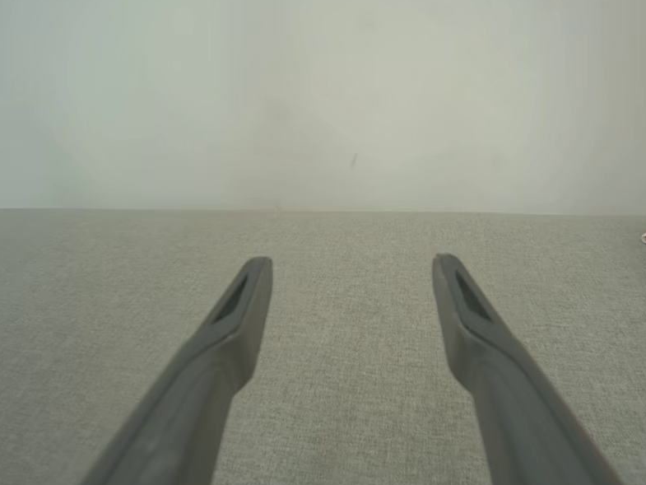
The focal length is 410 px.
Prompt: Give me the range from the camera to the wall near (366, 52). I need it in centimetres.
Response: 45.6 centimeters.

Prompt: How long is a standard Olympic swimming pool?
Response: 50 metres

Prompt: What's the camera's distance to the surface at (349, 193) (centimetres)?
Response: 54.6 centimeters.

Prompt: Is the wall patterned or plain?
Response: Plain

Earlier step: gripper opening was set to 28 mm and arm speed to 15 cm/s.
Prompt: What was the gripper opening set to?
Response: 28 mm

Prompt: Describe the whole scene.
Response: A pair of grey gripper fingers extends from the bottom of the view, spread apart with nothing between them. Below them is a grey-beige surface with a fine, fabric-like texture. A pale, plain wall with a small dark mark fills the background.

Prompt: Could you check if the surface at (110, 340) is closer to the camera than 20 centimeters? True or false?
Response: False.

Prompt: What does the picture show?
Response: Two grey gripper fingers reach out over an almost empty, grey-beige textured surface in front of a pale wall.

